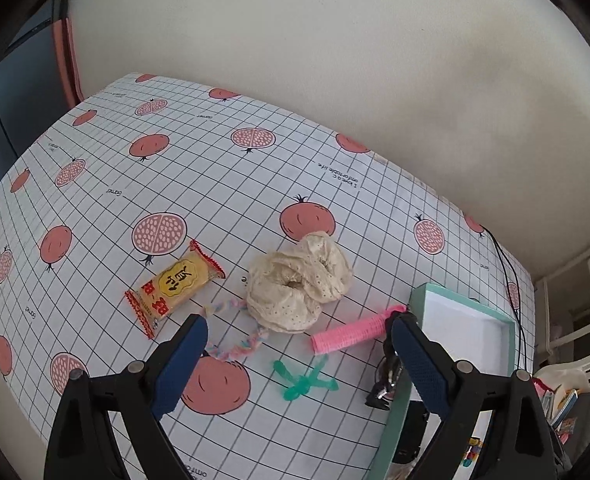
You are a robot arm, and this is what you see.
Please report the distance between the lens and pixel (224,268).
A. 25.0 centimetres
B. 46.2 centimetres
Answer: A
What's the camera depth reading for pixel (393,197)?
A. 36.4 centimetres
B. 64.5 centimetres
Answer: A
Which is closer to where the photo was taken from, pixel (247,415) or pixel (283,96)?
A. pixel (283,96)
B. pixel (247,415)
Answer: B
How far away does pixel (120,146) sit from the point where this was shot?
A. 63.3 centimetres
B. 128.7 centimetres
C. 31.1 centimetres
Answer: C
